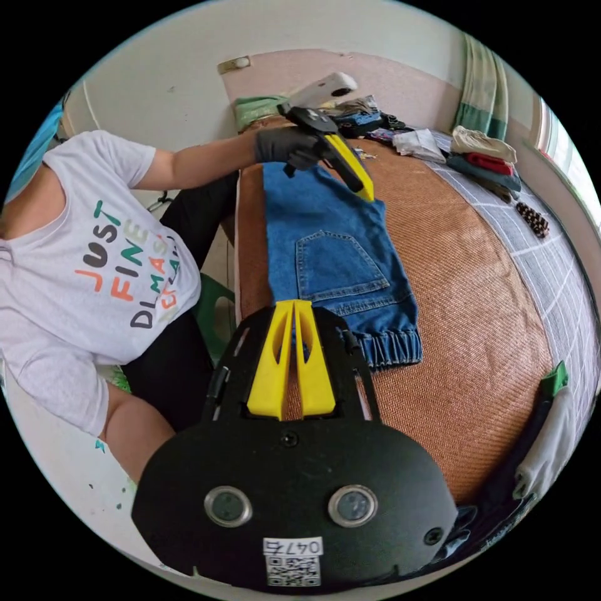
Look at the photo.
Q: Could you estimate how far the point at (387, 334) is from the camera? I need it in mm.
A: Looking through the camera, the point at (387, 334) is about 307 mm away.
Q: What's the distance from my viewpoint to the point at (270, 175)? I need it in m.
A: The camera sees the point at (270, 175) at a depth of 0.614 m.
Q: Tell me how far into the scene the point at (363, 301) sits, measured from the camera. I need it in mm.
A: The point at (363, 301) appears at a camera distance of 342 mm.
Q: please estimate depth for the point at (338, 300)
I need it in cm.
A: The distance between the lens and the point at (338, 300) is 34.6 cm.
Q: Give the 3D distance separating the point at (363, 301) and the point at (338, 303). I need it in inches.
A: From the point at (363, 301) to the point at (338, 303) it is 2.0 in.
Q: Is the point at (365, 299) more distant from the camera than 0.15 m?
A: yes
